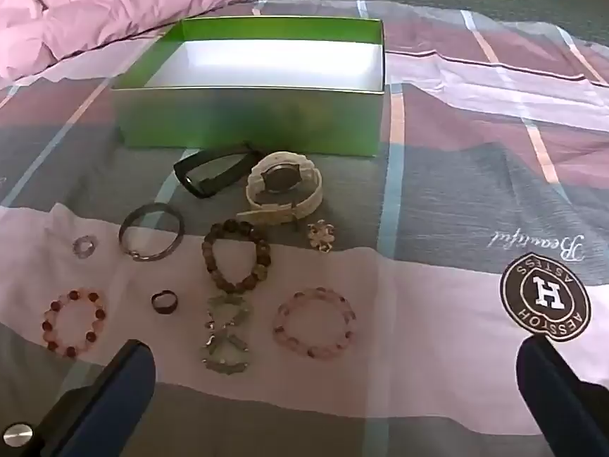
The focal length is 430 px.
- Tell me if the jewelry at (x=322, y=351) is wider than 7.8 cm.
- No.
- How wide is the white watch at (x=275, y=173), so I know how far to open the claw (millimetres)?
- Roughly 67 mm.
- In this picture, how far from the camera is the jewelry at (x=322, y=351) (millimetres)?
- Roughly 274 mm.
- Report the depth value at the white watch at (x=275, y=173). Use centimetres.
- Roughly 36.8 cm.
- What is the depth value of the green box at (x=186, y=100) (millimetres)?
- Roughly 382 mm.
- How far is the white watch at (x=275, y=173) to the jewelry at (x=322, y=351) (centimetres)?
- Roughly 16.2 cm.
